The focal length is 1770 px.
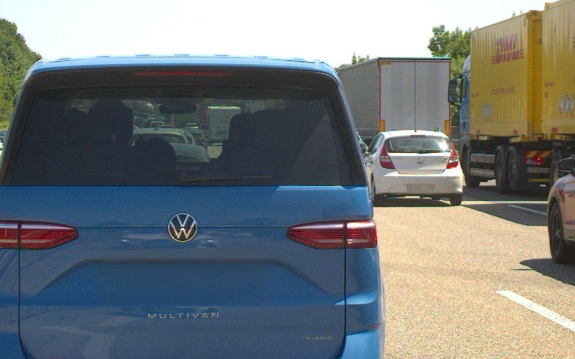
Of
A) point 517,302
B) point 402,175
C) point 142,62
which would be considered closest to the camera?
point 142,62

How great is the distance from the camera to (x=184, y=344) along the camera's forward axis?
25.2ft

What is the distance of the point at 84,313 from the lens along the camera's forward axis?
7700mm

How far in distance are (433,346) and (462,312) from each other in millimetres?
2258

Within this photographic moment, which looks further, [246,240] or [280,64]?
[280,64]

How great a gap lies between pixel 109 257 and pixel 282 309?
0.79 metres

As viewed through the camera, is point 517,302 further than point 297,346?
Yes

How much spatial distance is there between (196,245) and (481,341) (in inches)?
221

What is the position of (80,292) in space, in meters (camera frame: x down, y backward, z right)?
(0.49, -7.73, -0.91)

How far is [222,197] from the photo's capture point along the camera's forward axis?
7694mm

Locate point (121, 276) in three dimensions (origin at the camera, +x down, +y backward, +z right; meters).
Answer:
(0.42, -7.75, -0.73)

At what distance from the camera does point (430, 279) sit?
18.1 m

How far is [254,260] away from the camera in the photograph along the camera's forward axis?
7.76 metres

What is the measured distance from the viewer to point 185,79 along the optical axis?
7.81 metres

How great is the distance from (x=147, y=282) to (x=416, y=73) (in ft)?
181

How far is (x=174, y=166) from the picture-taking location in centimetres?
783

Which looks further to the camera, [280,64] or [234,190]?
[280,64]

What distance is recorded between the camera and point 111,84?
25.4 feet

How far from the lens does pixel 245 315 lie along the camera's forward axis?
773 centimetres

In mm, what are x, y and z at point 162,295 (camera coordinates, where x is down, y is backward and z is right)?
(512, -7858, -554)

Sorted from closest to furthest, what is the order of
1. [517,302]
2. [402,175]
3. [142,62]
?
[142,62] → [517,302] → [402,175]

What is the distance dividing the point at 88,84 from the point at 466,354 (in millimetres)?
5213

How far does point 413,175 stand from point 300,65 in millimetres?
26274
